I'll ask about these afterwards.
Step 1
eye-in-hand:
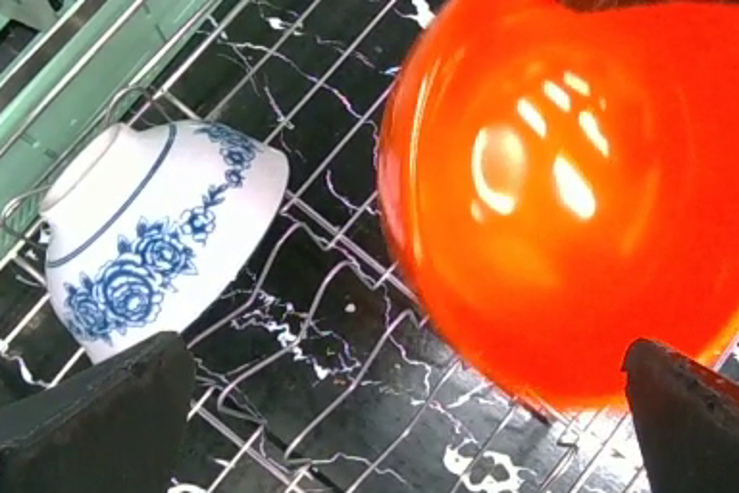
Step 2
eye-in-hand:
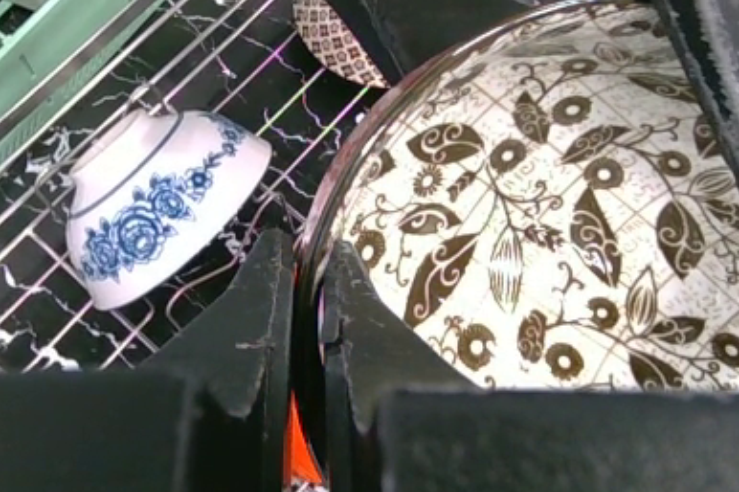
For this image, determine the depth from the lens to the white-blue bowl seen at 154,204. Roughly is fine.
That's 0.33 metres.
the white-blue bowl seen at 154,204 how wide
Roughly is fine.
I'd put it at 0.10 metres.
